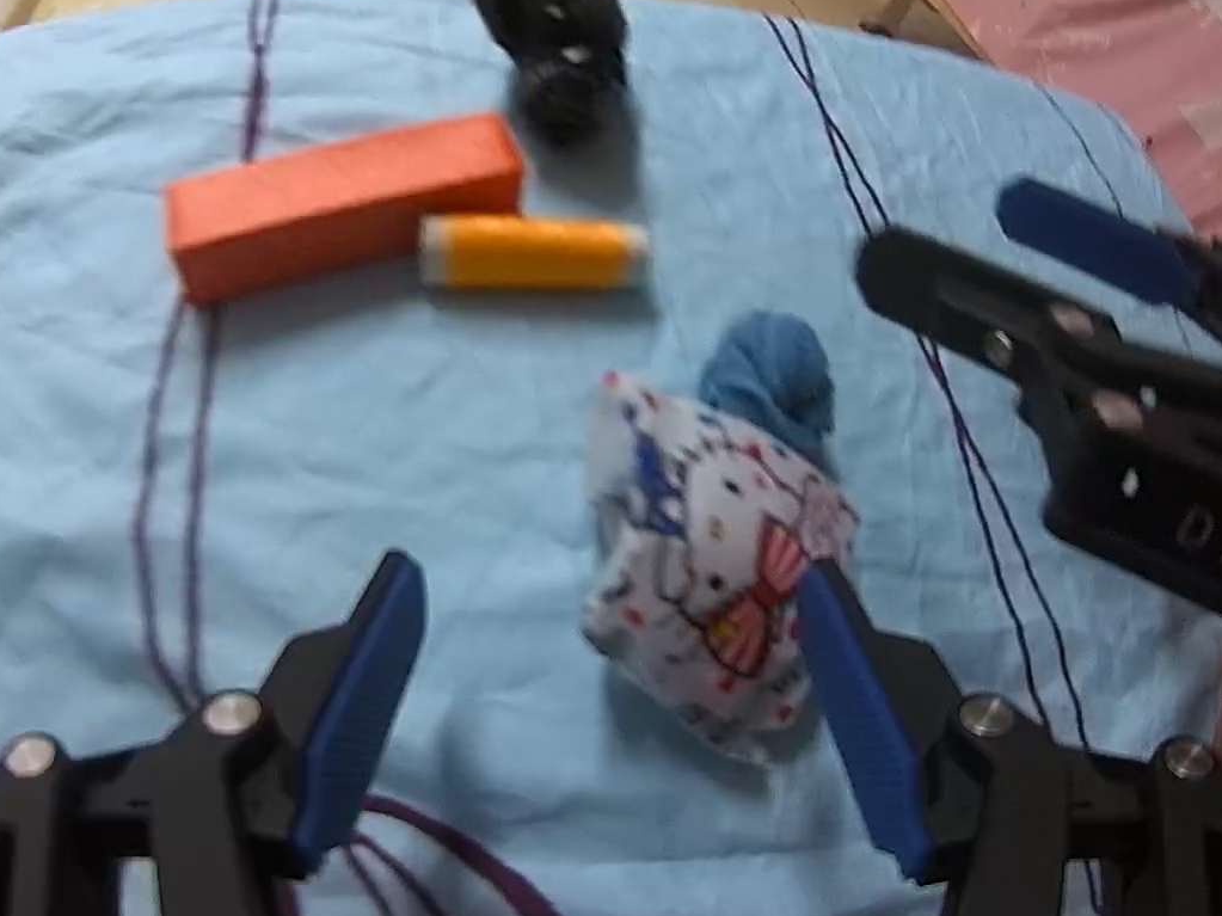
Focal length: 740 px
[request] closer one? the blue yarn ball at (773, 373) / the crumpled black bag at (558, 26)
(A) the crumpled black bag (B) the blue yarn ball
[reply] (B) the blue yarn ball
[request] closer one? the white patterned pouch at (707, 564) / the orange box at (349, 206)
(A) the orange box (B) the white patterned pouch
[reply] (B) the white patterned pouch
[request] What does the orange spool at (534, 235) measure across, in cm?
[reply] 1.9 centimeters.
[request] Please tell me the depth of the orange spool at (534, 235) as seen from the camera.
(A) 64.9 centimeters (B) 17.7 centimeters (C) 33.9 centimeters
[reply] (B) 17.7 centimeters
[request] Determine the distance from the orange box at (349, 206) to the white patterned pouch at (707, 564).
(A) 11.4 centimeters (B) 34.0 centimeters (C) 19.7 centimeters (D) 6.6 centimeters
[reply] (A) 11.4 centimeters
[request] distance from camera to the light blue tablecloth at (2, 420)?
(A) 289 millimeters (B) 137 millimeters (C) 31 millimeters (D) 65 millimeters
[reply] (B) 137 millimeters
